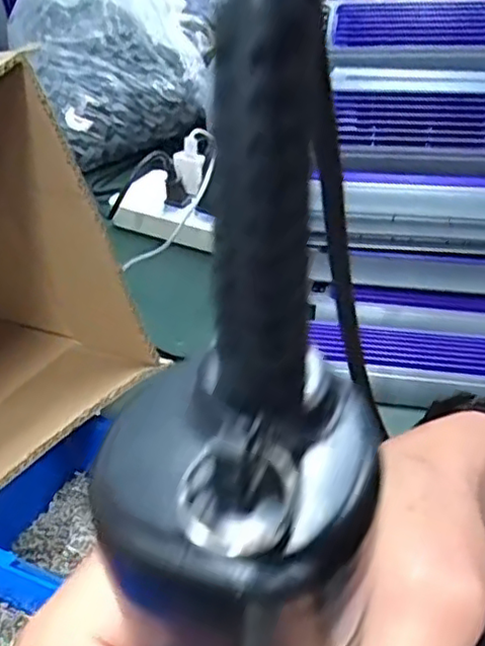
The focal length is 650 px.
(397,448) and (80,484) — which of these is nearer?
(397,448)

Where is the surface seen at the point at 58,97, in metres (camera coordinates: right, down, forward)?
(-0.229, -0.281, 0.873)

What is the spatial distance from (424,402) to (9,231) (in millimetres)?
347

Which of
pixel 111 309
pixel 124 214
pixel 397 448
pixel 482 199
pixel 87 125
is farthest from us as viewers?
pixel 87 125

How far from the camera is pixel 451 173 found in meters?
0.58

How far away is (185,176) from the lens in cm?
75.9

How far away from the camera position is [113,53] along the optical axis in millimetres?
891

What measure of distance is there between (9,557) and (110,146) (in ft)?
2.10

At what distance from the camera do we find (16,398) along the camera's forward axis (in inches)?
18.65

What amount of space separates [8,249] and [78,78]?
0.44 metres

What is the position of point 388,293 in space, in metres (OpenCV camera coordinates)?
(0.136, -0.027, 0.596)

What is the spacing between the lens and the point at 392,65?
25.53 inches

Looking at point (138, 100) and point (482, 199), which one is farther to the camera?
point (138, 100)

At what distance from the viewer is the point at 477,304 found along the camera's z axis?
1.890ft

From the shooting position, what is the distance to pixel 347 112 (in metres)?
0.59

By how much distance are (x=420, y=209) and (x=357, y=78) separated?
0.14m

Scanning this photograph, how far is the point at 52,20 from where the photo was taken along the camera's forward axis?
93.9cm

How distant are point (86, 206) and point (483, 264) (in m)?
0.36

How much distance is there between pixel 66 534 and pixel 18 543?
0.107 ft

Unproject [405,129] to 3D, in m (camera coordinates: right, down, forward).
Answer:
(0.148, -0.173, 0.589)

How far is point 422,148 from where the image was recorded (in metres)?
0.58

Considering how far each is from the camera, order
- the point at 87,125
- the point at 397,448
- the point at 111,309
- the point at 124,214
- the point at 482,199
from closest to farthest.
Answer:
1. the point at 397,448
2. the point at 111,309
3. the point at 482,199
4. the point at 124,214
5. the point at 87,125
